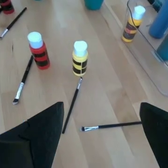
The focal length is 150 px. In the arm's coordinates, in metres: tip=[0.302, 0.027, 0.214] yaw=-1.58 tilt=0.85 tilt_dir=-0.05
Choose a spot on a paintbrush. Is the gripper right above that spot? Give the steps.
Paintbrush: pixel (111, 126)
Spot straight below the gripper: (89, 144)
Offset right in the image: about 0.048 m
Offset up in the image: about 0.036 m
Image right, in the arm's axes = (cos(yaw), sin(yaw)) = (cos(-1.58), sin(-1.58)) = (-0.009, -1.000)
Image up, in the arm's axes = (-sin(yaw), cos(yaw)) = (1.000, -0.009)
Move = offset right * image right + offset up * image up = 0.048 * (-0.009, -1.000) + 0.036 * (1.000, -0.009) = (0.036, -0.048) m
Target = tip + move = (0.302, 0.027) + (0.036, -0.048) = (0.338, -0.021) m
Length of the move = sqrt(0.036^2 + (-0.048)^2) = 0.060 m
Lined up (within 0.02 m)? 0.060 >= 0.02, so no
